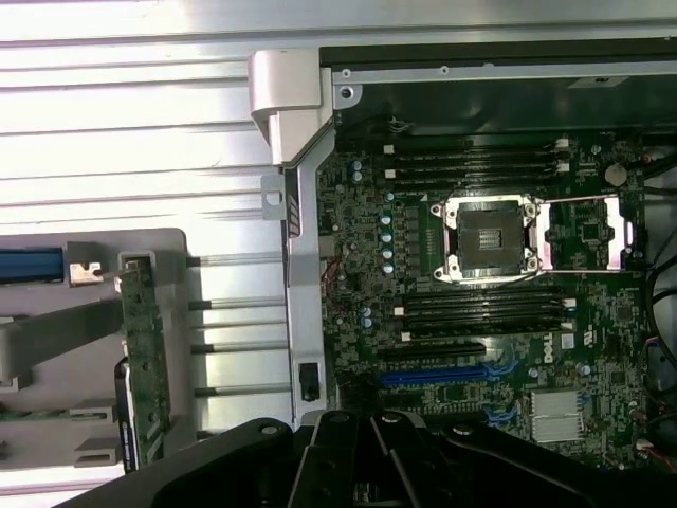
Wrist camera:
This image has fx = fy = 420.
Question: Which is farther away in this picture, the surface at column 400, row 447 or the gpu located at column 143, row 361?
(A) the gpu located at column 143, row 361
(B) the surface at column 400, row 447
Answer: A

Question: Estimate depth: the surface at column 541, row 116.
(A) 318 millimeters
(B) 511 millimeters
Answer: A

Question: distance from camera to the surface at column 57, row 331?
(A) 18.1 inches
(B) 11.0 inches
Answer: B

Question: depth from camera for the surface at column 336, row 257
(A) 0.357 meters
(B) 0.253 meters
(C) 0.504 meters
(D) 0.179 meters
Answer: A

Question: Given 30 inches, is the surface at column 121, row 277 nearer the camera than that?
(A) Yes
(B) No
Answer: A

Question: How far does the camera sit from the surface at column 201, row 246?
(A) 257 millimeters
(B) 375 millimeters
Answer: B

